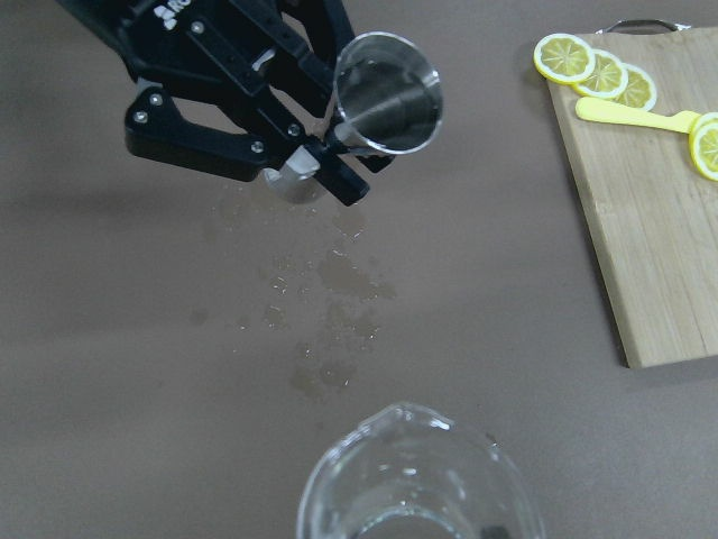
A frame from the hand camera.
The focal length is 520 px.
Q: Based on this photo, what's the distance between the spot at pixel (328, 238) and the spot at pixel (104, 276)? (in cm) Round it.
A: 18 centimeters
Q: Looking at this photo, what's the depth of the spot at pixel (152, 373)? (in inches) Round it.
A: 16 inches
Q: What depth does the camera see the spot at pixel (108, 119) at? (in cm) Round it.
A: 46 centimeters
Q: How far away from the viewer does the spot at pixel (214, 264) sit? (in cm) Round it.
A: 43 centimeters
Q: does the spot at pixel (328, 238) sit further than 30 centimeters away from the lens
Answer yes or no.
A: Yes
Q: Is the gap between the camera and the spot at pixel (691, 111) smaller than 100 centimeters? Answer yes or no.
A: Yes
